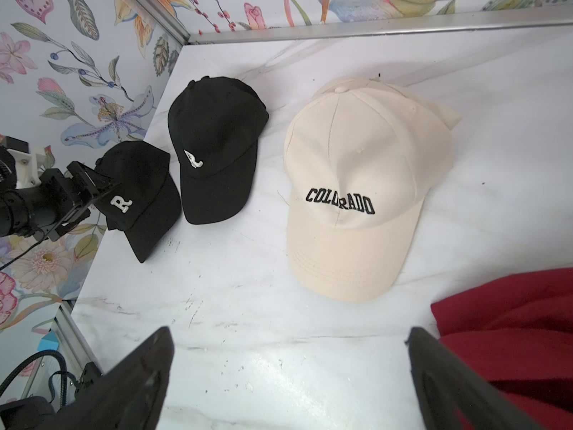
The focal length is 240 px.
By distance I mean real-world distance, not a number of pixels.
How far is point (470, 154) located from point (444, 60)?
12.8 centimetres

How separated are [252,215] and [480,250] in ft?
1.002

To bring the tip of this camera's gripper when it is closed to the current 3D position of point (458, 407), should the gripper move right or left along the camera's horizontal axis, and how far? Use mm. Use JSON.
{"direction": "right", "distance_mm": 49}

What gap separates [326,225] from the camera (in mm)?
300

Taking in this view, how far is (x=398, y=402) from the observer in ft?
0.864

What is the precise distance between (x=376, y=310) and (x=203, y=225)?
12.70 inches

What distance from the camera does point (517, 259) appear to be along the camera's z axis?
0.783 feet

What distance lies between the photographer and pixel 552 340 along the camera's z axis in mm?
154

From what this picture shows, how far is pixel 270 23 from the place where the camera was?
1.636ft

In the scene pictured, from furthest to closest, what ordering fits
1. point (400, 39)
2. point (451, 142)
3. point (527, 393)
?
point (400, 39) → point (451, 142) → point (527, 393)

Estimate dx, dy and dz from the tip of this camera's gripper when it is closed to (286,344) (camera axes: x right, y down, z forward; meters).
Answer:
(-0.002, 0.116, 0.236)

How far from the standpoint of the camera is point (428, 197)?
28.6 centimetres

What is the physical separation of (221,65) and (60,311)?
0.703 meters

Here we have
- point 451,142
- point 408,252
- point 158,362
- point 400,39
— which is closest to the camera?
point 158,362

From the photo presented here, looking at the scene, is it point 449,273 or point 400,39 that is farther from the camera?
point 400,39

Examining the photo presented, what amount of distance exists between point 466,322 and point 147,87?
2.622 ft

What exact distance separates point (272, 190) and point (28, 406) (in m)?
0.508

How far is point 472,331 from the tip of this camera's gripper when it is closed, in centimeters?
18.4

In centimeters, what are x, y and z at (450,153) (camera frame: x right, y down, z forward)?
(17.2, -6.0, 24.7)

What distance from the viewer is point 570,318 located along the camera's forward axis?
160 millimetres

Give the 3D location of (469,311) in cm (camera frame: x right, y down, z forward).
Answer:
(16.8, 8.2, 22.2)

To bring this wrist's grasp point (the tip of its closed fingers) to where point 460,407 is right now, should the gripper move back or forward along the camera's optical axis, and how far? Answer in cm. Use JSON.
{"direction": "back", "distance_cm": 2.7}

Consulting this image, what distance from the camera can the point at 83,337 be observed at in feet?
1.836

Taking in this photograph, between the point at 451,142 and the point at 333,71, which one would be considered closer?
the point at 451,142

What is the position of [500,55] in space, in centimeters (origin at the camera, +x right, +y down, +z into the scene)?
(25.8, -17.8, 27.9)

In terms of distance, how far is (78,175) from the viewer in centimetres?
36.8

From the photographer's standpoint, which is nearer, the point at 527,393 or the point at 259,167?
the point at 527,393
